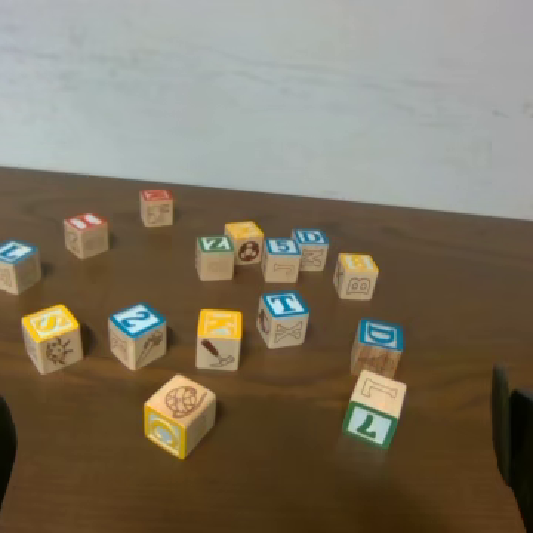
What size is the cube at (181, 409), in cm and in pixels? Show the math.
Real size ≈ 4.1 cm
Edges: (158, 444), (198, 385)
Size in the image = √((198 − 158)² + (444 − 385)²) = 71 px
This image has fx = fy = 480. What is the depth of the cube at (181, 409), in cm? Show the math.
Depth = focal length × real size / size in the image = 480 × 4.1 / 71 = 27.7 cm
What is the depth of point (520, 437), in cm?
8.9
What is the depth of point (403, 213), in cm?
60.8
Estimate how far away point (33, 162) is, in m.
0.602
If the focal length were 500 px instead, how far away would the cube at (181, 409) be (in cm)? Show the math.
Depth = focal length × real size / size in the image = 500 × 4.1 / 71 = 28.9 cm
